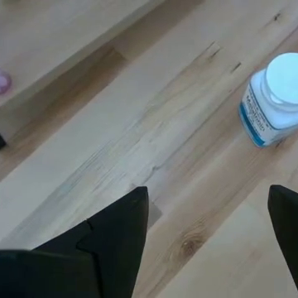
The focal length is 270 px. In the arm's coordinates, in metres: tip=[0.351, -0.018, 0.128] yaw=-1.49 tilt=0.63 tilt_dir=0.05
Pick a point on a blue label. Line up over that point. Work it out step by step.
Blue label: pixel (254, 118)
Going straight down, the gripper lands at: (192, 214)
Offset right in the picture ≈ 0.050 m
Offset up in the picture ≈ 0.076 m
Picture right, in the arm's axes = (cos(yaw), sin(yaw)) = (cos(-1.49), sin(-1.49)) = (0.081, -0.997)
Picture up, in the arm's axes = (-sin(yaw), cos(yaw)) = (0.997, 0.081)
Move = offset right × picture right + offset up × picture up = 0.050 × (0.081, -0.997) + 0.076 × (0.997, 0.081) = (0.080, -0.044) m
New position = tip + move = (0.351, -0.018) + (0.080, -0.044) = (0.431, -0.062) m
Distance to move = √(0.080² + (-0.044)²) = 0.091 m
Already lined up (within 0.02 m)? 0.091 ≥ 0.02, so no
